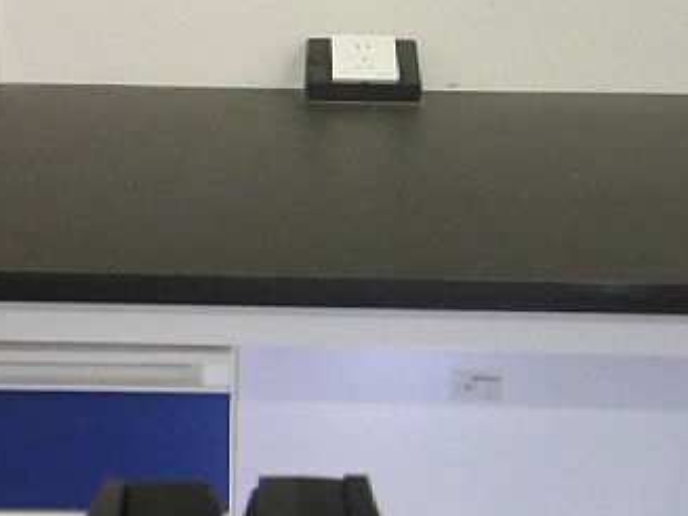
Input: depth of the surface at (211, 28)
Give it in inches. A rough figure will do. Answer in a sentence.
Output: The surface at (211, 28) has a depth from the camera of 55 in.
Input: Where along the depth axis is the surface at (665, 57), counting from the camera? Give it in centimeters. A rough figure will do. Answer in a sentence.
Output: Relative to the camera, the surface at (665, 57) sits at a depth of 144 cm.
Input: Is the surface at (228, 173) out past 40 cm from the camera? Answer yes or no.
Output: yes
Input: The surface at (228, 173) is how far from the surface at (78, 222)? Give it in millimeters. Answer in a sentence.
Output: The vector from the surface at (78, 222) to the surface at (228, 173) has a length of 188 mm.
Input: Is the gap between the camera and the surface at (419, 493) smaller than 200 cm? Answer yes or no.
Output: yes
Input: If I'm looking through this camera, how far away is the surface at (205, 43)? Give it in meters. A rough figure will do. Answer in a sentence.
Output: The range from the camera to the surface at (205, 43) is 1.39 m.
